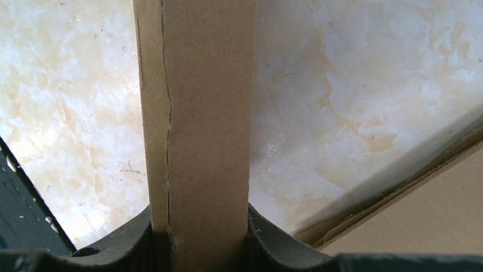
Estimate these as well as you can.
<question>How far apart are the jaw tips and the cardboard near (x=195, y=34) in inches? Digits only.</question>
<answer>3.7</answer>
